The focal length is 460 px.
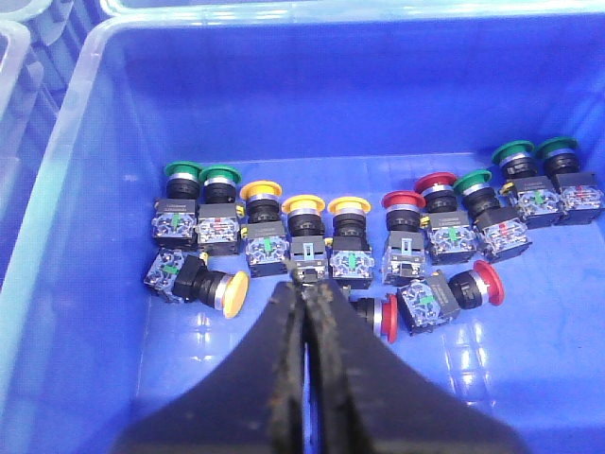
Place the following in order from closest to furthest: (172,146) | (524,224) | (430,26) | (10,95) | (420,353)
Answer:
1. (10,95)
2. (430,26)
3. (420,353)
4. (524,224)
5. (172,146)

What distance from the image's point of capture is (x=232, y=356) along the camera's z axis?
0.080 metres

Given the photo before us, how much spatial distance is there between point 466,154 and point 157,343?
335mm

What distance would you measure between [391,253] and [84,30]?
1.075 ft

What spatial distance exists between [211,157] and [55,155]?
0.624 feet

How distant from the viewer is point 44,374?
0.232 metres

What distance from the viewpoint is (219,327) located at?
0.373 m

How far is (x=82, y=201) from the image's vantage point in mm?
279

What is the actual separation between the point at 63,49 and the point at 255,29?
6.66 inches

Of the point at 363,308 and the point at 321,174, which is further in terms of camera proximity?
the point at 321,174

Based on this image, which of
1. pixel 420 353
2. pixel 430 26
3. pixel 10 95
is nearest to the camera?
pixel 10 95

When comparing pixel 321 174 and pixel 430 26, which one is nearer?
pixel 430 26

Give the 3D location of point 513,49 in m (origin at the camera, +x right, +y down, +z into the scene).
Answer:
(0.163, -0.121, 0.361)

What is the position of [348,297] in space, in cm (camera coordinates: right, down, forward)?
(3.6, 7.2, 36.5)

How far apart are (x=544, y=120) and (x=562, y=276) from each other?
14.4 cm

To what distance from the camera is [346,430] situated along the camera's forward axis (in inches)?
2.64

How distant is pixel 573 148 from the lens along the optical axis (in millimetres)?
439

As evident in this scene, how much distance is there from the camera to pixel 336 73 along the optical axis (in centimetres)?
37.0

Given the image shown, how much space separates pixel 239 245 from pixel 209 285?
50 millimetres

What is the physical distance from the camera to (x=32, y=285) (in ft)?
0.745

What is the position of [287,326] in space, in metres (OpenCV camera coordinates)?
(-0.003, 0.024, 0.092)

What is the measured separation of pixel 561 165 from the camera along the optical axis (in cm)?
42.4

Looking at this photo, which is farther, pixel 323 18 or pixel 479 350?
pixel 479 350
